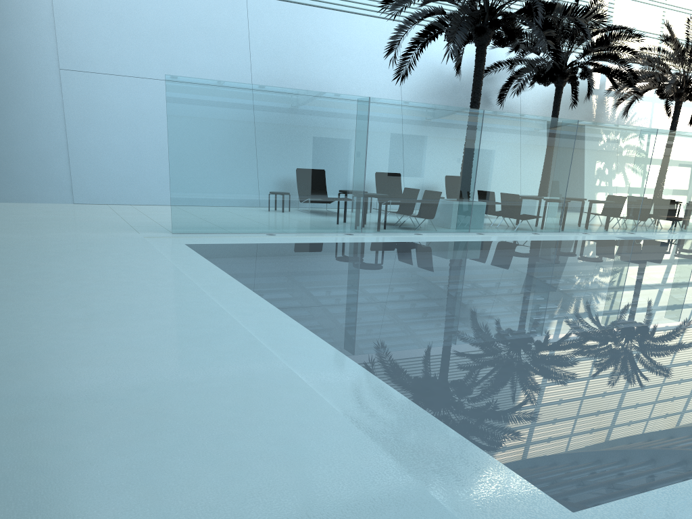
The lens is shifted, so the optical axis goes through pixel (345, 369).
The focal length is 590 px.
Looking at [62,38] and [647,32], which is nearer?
[62,38]

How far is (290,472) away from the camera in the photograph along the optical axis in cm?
288

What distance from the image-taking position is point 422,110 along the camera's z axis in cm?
1223

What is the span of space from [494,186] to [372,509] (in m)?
12.5

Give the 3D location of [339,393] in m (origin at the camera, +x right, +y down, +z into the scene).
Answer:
(-0.04, 0.16, 3.94)

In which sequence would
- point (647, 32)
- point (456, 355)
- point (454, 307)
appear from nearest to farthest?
point (456, 355) → point (454, 307) → point (647, 32)

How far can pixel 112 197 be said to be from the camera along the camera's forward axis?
15.6m

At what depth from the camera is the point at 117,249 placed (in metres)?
8.83

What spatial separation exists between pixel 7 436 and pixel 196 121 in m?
8.77

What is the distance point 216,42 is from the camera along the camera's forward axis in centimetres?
1634

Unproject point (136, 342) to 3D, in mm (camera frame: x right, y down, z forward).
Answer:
(-1664, -213, 4673)

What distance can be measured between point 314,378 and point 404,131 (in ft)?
31.3

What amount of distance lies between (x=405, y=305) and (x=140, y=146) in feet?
40.2

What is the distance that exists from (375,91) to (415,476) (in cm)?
1824

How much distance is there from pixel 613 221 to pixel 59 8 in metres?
15.2

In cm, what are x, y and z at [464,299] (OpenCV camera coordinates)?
(142, -83, 704)

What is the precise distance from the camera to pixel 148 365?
4192mm

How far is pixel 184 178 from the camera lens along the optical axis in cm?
1062

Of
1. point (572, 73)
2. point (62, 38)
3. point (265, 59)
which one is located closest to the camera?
point (62, 38)

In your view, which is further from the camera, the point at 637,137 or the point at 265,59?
the point at 265,59

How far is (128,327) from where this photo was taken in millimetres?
5049

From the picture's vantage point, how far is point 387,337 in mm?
5342

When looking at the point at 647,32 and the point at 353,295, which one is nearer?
the point at 353,295
